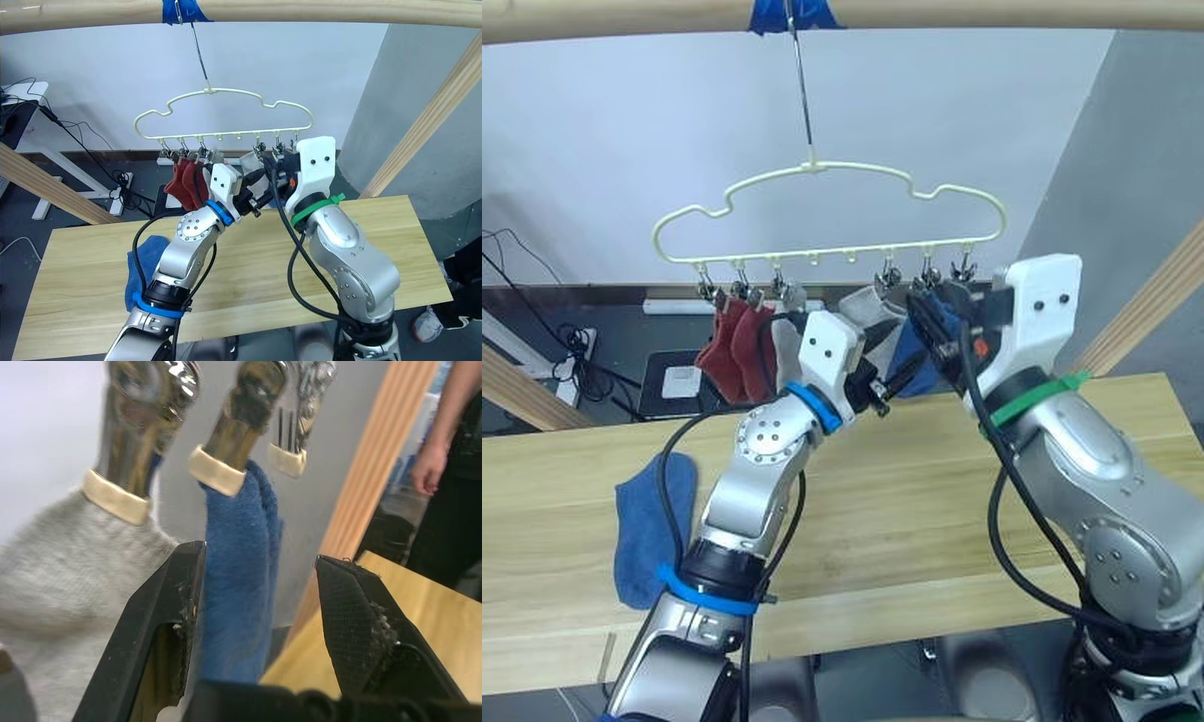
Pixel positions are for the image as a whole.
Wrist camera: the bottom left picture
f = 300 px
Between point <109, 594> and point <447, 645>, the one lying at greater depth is point <447, 645>.
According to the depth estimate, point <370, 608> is 6.9 cm from the camera.
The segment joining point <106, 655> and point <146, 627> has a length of 0.9 cm.
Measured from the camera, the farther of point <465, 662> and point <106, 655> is point <465, 662>.
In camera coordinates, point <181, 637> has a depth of 6.4 cm.
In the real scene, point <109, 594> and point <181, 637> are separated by 4.6 cm, point to point.
